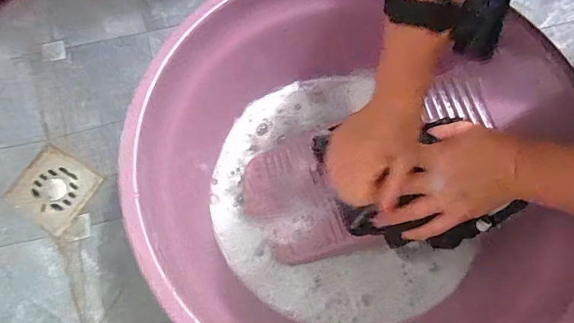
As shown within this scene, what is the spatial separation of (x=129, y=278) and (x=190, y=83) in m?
0.261

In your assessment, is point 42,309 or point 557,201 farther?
point 42,309

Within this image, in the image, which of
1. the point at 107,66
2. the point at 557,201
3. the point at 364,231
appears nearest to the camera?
the point at 557,201

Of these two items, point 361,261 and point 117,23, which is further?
point 117,23

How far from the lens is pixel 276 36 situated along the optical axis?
585mm

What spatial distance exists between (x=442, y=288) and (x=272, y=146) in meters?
0.276

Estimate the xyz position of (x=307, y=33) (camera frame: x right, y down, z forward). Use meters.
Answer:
(0.026, -0.173, 0.601)

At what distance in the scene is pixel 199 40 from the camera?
0.502 metres

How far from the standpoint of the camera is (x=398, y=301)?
1.739 ft

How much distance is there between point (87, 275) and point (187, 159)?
8.10 inches

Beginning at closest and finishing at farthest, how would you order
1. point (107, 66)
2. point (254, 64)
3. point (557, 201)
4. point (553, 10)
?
point (557, 201), point (254, 64), point (107, 66), point (553, 10)

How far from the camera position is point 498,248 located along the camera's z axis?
540 mm

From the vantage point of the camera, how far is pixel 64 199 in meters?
0.596

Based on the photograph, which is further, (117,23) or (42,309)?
(117,23)

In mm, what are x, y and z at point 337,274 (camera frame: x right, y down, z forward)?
(60, 138, 539)

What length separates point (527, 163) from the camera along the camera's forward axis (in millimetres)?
425

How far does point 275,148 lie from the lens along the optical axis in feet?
1.942

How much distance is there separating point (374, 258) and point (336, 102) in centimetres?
21.8

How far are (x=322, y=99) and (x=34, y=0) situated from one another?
49.3 centimetres

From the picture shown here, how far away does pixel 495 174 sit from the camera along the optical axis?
435 mm

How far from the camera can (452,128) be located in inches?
18.55

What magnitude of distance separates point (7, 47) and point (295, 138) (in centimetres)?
47.0

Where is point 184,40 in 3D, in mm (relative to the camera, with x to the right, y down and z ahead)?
(-114, -134, 483)
